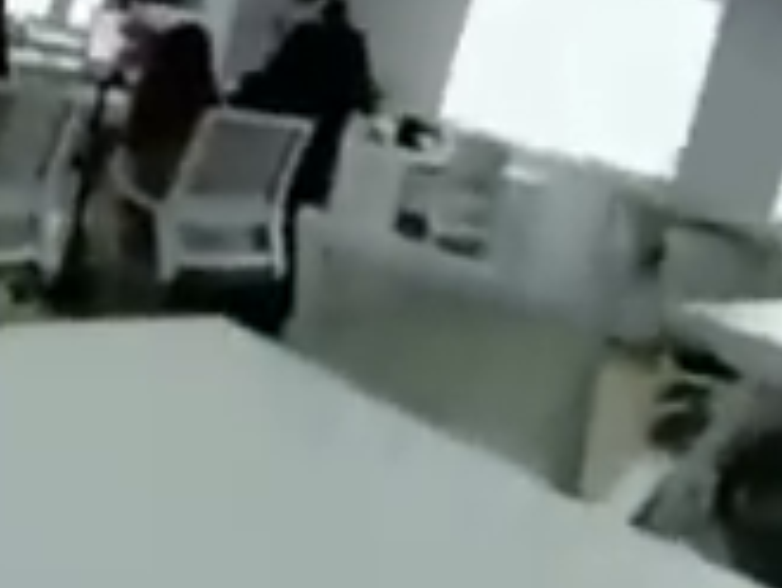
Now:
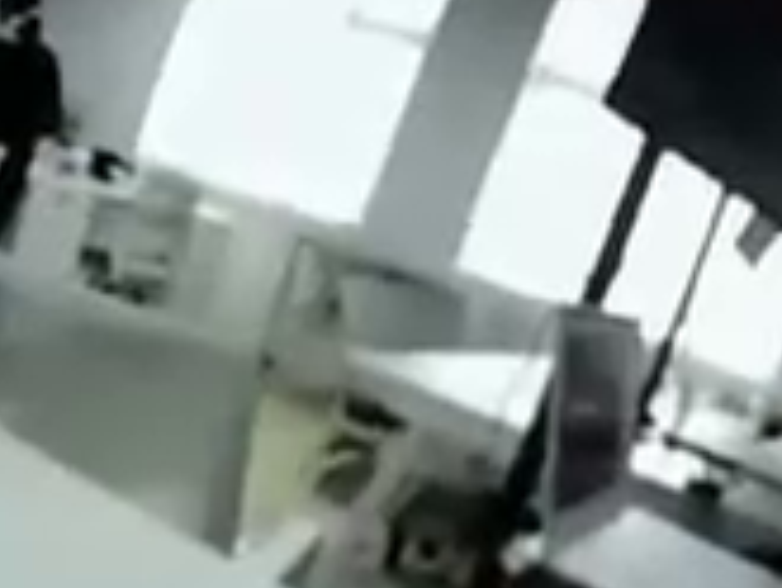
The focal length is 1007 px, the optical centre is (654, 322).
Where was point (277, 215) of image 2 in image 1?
[590, 172]
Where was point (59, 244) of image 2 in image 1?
[374, 211]
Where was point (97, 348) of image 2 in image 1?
[430, 307]
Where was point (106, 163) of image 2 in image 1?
[414, 132]
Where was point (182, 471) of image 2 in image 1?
[528, 420]
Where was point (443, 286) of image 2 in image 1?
[756, 237]
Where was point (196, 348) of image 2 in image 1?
[529, 304]
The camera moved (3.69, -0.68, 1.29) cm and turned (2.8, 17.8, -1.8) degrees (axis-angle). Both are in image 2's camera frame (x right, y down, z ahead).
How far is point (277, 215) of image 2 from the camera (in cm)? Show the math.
In image 1: (590, 172)
Lens distortion: too large to triangulate
Depth ≈ 505.6 cm
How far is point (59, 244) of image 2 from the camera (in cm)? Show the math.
In image 1: (374, 211)
Lens distortion: too large to triangulate
Depth ≈ 353.3 cm
